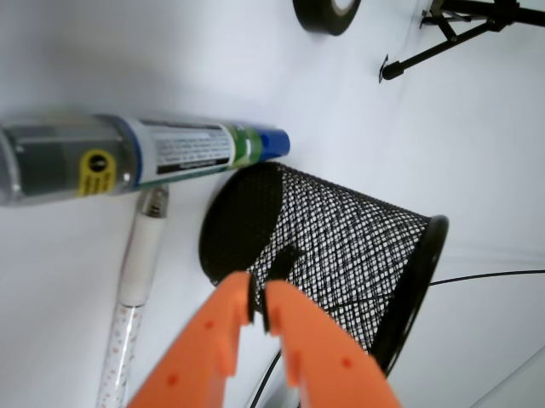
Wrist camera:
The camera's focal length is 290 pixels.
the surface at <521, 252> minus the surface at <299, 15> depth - 375 mm
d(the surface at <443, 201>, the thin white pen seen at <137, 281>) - 557 mm
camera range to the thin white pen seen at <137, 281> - 113 mm
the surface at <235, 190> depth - 146 mm
